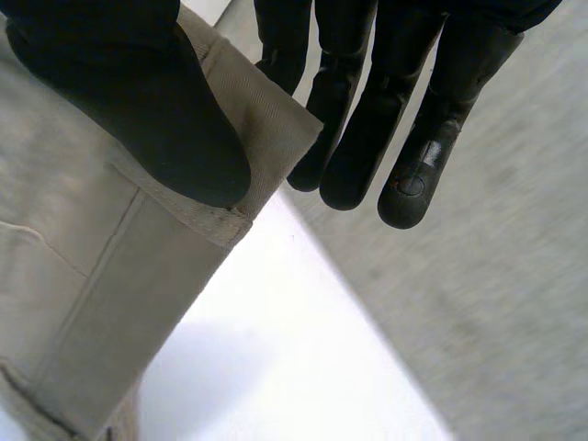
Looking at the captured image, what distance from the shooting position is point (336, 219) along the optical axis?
32.95 inches

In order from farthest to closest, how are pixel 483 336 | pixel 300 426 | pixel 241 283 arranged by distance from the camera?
pixel 483 336
pixel 241 283
pixel 300 426

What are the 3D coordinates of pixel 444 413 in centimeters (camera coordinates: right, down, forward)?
(31.3, 40.1, 73.2)

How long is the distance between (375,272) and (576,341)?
1.197ft

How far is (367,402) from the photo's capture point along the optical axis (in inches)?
23.85

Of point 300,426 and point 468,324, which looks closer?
point 300,426

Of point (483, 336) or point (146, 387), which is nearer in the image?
point (146, 387)

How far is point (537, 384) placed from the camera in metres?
0.644

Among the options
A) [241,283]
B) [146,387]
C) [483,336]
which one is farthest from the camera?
[483,336]

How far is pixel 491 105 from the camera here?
659 millimetres

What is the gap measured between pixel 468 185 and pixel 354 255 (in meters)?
0.278

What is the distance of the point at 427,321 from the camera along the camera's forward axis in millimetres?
740

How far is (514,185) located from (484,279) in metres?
0.183

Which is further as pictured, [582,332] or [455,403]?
[455,403]

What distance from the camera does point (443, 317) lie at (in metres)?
0.723

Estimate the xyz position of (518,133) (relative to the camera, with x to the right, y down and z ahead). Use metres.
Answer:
(0.407, -0.150, 0.640)

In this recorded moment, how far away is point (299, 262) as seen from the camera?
754 millimetres

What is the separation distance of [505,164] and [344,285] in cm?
40.3

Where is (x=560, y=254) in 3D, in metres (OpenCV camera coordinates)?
(0.465, 0.063, 0.617)

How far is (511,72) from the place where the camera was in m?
0.640

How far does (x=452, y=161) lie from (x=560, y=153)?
171 mm

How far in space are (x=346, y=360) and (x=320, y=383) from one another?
10.1 cm

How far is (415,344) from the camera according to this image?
75.5 centimetres
